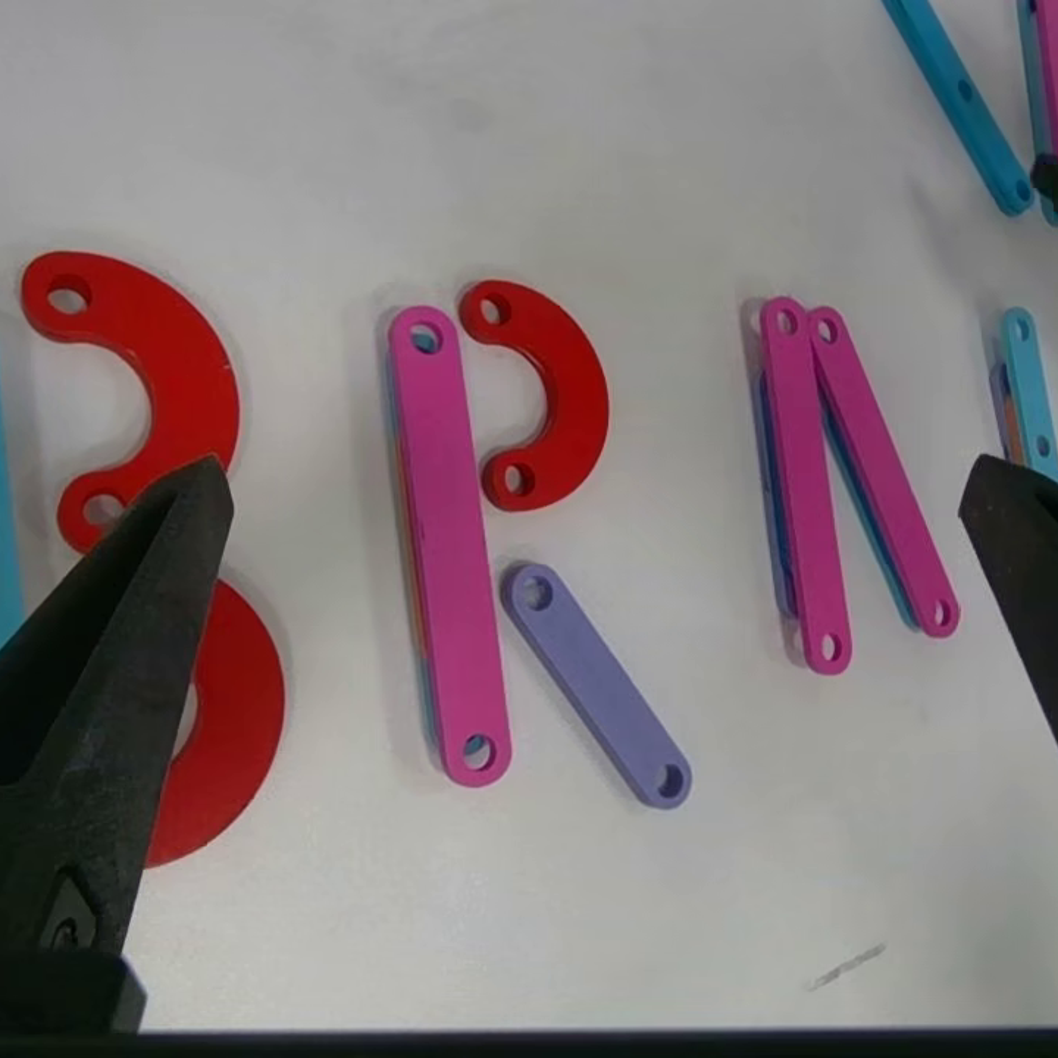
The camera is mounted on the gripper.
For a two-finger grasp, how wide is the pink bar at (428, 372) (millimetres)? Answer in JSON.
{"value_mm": 20}

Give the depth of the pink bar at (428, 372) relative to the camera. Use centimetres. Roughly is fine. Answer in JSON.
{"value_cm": 26}

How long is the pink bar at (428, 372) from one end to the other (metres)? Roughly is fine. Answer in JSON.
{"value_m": 0.13}

